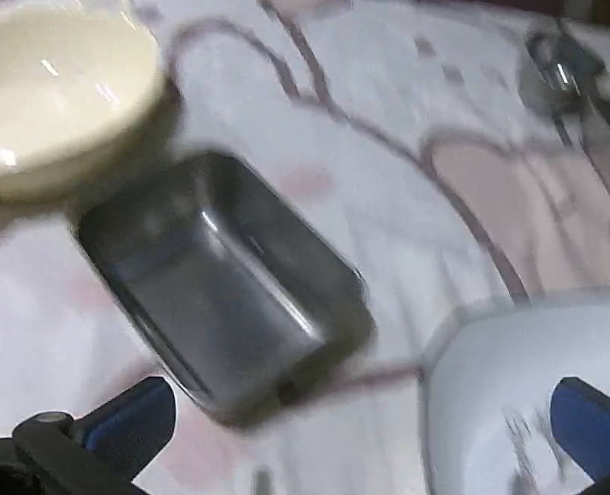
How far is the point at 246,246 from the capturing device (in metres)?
0.33

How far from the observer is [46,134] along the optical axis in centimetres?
37.3

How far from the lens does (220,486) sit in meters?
0.25

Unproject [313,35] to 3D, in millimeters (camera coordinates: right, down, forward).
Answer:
(5, -194, 497)

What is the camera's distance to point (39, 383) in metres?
0.27

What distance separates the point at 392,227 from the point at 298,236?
8.8 centimetres

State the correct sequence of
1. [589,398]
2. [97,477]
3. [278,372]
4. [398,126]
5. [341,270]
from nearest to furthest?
[97,477] < [589,398] < [278,372] < [341,270] < [398,126]

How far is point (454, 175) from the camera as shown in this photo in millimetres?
408

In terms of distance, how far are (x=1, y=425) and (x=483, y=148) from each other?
1.271 feet

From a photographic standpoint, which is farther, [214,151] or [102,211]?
[214,151]

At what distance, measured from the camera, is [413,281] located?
34.2cm

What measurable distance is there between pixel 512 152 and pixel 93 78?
33.7 centimetres

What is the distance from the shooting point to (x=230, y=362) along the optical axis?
29.3cm

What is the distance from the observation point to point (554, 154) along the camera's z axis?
0.45 m

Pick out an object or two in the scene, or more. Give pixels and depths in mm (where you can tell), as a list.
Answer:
- cream bowl (37, 98): 394 mm
- small round steel bowl (556, 68)
- steel rectangular tray (220, 274): 325 mm

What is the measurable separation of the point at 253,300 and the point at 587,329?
0.645 ft

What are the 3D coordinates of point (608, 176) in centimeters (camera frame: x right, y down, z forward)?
(25.1, -6.0, 42.3)

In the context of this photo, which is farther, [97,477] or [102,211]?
[102,211]
